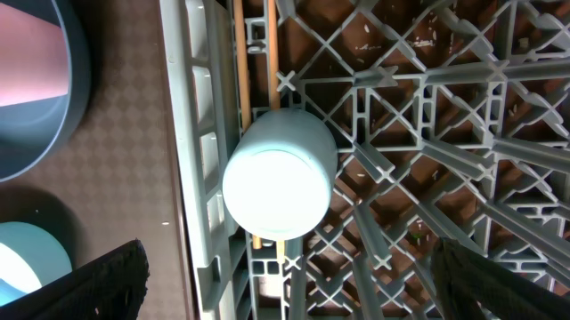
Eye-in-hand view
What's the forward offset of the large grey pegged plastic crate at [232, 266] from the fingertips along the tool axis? 10 cm
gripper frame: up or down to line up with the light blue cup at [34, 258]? Down
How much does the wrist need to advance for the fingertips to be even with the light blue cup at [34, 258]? 12 cm
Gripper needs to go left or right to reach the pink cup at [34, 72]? Left
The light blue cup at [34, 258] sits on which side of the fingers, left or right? Left
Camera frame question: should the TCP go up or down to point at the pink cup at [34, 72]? Up
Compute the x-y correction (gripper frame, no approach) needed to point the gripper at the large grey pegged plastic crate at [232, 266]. 4 cm left, 10 cm down
